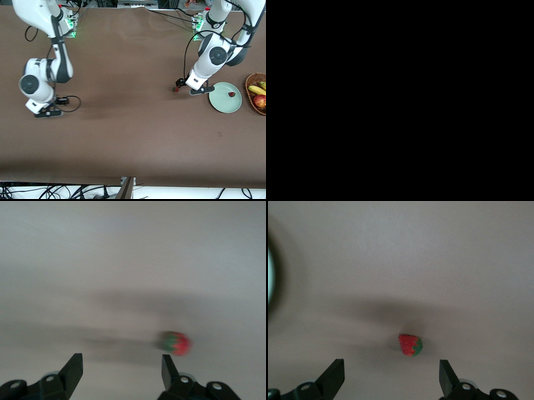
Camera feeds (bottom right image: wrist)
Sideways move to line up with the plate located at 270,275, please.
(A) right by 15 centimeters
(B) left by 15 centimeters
(B)
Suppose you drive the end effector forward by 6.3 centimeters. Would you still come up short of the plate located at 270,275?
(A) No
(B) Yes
(A)
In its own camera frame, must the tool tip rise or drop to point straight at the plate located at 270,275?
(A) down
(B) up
(B)
